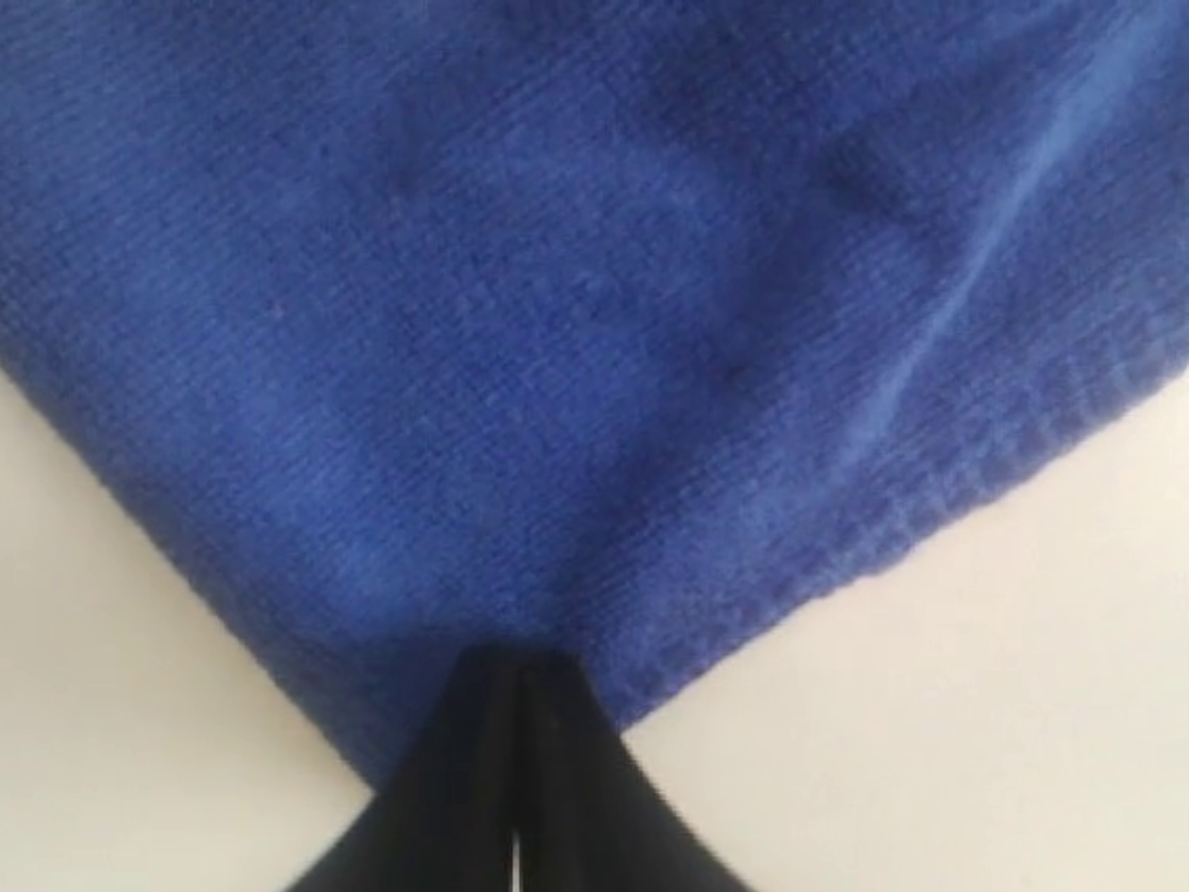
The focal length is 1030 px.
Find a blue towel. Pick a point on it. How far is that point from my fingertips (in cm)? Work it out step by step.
Where the fingertips would meet: pixel (512, 729), depth ≈ 12.0 cm
Blue towel: pixel (539, 313), depth ≈ 10.9 cm
Forward = object depth - fingertip depth = 10.9 - 12.0 = -1.1 cm
Right of the fingertips ≈ 0.3 cm
Down from the fingertips ≈ -4.7 cm
Straight-line distance = √(forward² + right² + down²) = √((-1.1)² + 0.3² + (-4.7)²) = 4.8 cm
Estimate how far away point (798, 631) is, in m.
0.123
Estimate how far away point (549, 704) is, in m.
0.101
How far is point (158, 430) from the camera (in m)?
0.108
